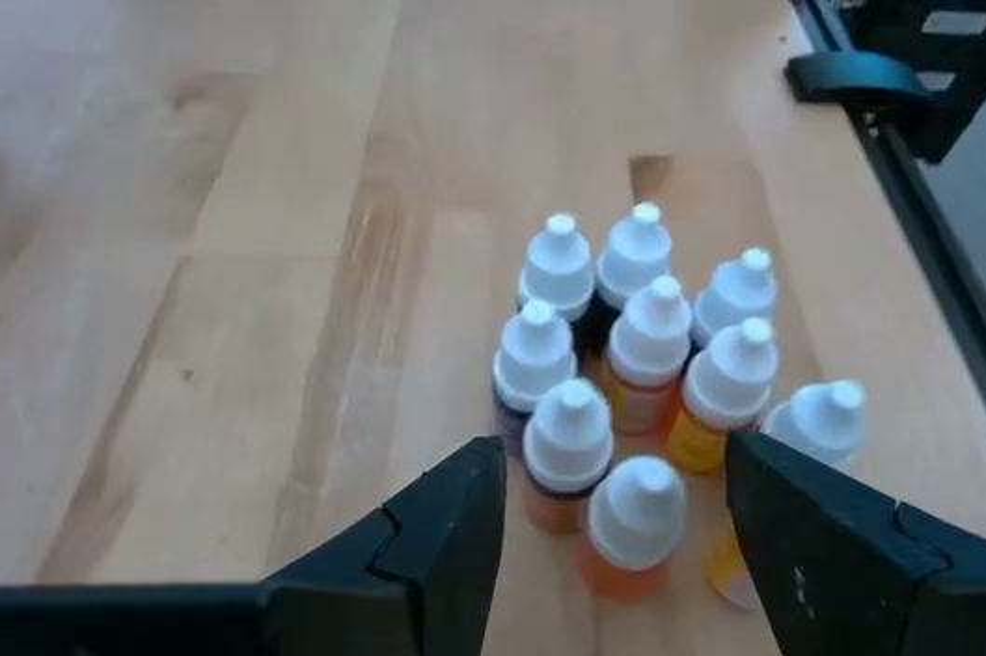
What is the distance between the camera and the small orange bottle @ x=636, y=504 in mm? 101 mm.
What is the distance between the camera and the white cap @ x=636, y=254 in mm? 135 mm.
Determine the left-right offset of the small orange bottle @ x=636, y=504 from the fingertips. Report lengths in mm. Right: 3 mm.
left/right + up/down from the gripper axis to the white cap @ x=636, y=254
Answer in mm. Right: 8 mm / up: 28 mm.
